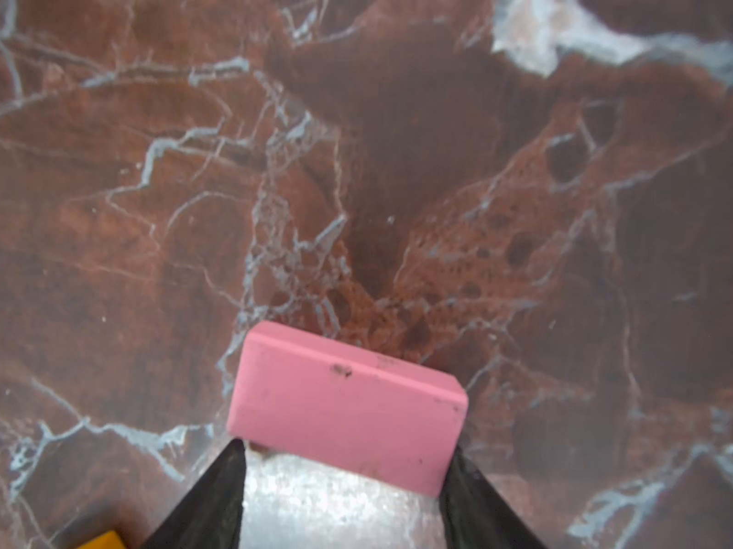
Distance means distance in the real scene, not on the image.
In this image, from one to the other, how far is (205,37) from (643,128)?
0.123m

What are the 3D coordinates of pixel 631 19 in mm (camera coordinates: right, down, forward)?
(68, -62, 87)

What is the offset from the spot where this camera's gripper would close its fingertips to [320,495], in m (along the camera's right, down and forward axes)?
(-0.005, 0.017, 0.007)

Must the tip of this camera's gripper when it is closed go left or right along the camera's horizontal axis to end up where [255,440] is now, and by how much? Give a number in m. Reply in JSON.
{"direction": "left", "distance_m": 0.020}

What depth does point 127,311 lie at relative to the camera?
0.093 metres

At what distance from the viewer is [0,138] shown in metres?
0.087

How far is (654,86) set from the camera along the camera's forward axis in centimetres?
8.9

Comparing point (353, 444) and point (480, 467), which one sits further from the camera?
point (480, 467)

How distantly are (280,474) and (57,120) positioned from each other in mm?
126

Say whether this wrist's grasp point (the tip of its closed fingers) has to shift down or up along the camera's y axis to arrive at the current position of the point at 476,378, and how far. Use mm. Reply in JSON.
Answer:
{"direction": "up", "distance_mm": 22}

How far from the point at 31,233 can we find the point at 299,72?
98mm

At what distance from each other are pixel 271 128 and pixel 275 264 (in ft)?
0.122

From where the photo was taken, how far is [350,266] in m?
0.093

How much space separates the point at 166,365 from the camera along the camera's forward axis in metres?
0.095

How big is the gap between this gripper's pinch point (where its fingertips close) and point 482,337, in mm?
55

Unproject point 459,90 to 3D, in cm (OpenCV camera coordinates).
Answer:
(2.5, -4.7, 8.8)

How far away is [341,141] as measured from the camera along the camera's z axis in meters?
0.089

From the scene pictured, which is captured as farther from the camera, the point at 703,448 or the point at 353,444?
the point at 703,448

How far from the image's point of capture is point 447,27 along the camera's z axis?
0.087 m

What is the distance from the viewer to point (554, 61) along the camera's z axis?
8.8cm

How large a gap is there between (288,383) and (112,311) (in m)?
0.066

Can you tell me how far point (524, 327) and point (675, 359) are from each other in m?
0.042

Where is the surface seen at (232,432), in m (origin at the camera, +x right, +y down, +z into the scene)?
(-0.037, 0.041, 0.082)

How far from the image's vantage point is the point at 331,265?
0.305 ft
